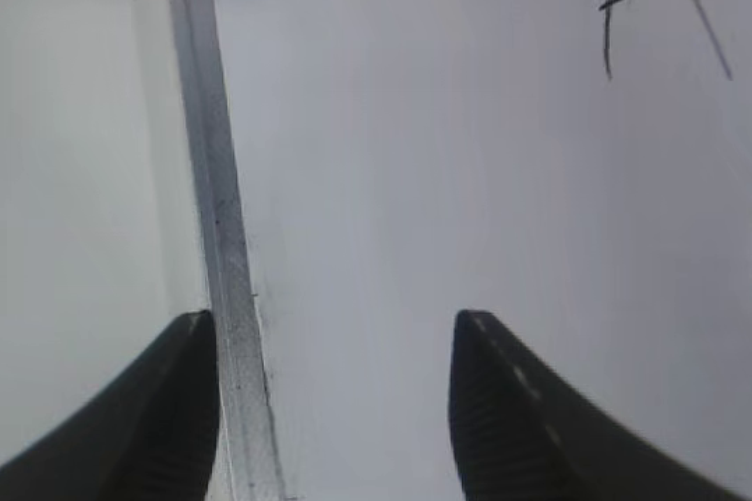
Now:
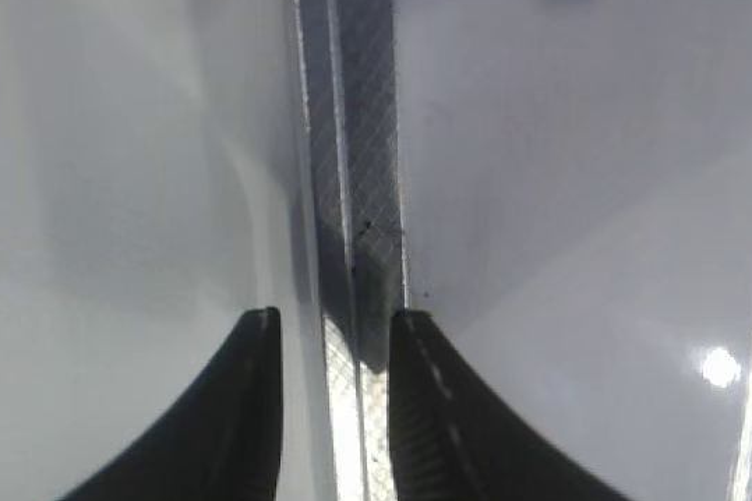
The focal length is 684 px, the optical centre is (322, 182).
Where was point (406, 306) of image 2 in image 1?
[245, 247]
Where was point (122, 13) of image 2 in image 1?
[118, 120]
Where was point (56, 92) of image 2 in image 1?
[88, 154]
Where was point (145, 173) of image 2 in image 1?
[124, 189]
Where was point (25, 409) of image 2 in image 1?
[60, 308]
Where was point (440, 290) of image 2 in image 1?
[263, 241]
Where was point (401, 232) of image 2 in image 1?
[240, 209]
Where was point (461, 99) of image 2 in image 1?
[263, 149]
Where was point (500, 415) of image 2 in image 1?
on the gripper
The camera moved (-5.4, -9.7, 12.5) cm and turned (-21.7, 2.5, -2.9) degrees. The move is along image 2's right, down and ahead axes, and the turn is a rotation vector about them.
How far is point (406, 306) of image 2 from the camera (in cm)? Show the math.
In image 1: (245, 247)
Lens distortion: small
Without the rotation = (245, 247) rotated by (21.7, -2.5, 2.9) degrees = (214, -23)
Shift in y = -23 − 306 = -329 px
Pixels from centre = -23 − 182 = -205 px
Depth = (focal length × move down − pixels from centre × move ahead) ÷ shift = (684 × (-9.7) − (-205) × 12.5) ÷ (-329) = (-6634.8 − (-2562.5)) ÷ (-329) = -4072.3 ÷ (-329) = 12.4 cm
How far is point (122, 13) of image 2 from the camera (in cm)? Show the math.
In image 1: (118, 120)
Lens distortion: small
Without the rotation = (118, 120) rotated by (21.7, -2.5, 2.9) degrees = (69, -181)
Shift in y = -181 − 13 = -194 px
Pixels from centre = -181 − 182 = -363 px
Depth = (focal length × move down − pixels from centre × move ahead) ÷ shift = (684 × (-9.7) − (-363) × 12.5) ÷ (-194) = (-6634.8 − (-4537.5)) ÷ (-194) = -2097.3 ÷ (-194) = 10.8 cm
